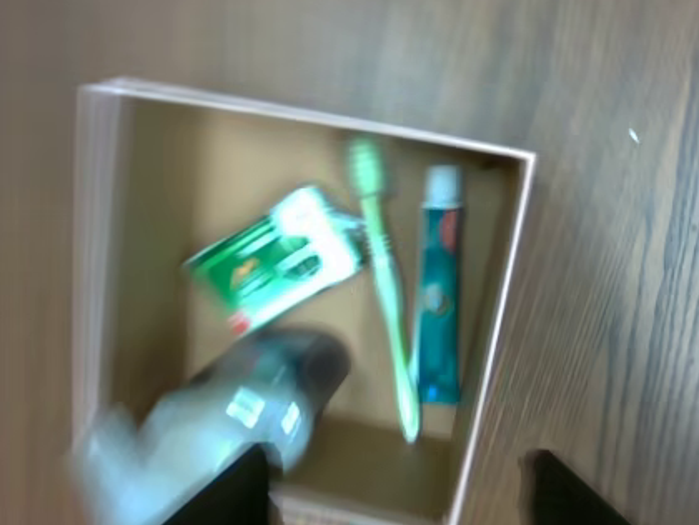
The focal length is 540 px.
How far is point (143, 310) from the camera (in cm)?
29.1
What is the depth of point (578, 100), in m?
0.303
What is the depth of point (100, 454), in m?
0.270
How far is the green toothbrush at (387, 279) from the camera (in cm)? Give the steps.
True span ≈ 18.7 cm
Opposite edges: (359, 137), (419, 433)
Apparent span = √((419 − 359)² + (433 − 137)²) = 302 px
Distance = focal length × true span ÷ apparent span = 540 × 18.7 ÷ 302 = 33.4 cm
